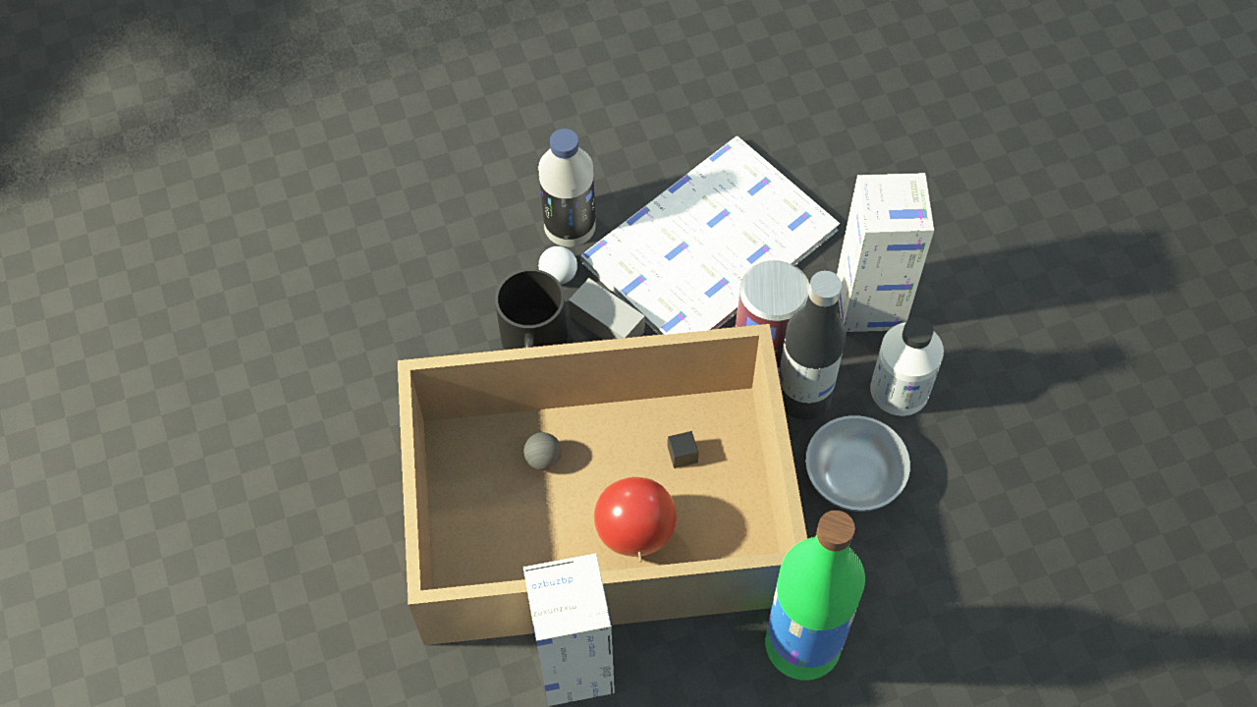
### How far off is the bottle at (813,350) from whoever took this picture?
1.56 m.

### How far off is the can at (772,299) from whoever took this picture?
1.63 m.

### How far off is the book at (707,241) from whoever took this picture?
1.78 m.

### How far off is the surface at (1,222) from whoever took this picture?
1.82 m.

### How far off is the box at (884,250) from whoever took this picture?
1.59 m.

